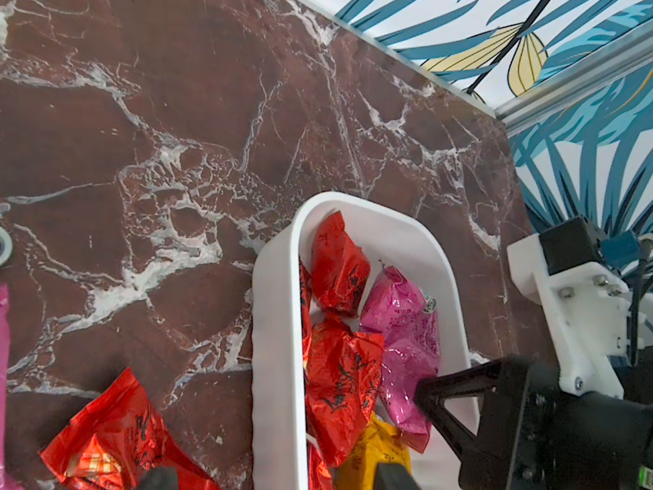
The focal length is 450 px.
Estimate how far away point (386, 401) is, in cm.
30.5
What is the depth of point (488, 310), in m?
0.495
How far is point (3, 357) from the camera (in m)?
0.178
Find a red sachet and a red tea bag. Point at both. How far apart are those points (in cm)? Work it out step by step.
Red sachet: at (344, 364), depth ≈ 29.0 cm
Red tea bag: at (339, 264), depth ≈ 30.1 cm
Difference across the image ≈ 6.0 cm
Depth difference = 30.1 - 29.0 = 1.1 cm
Total distance = sqrt(difference across the image^2 + depth difference^2) = sqrt(6.0^2 + 1.1^2) = 6.1 cm
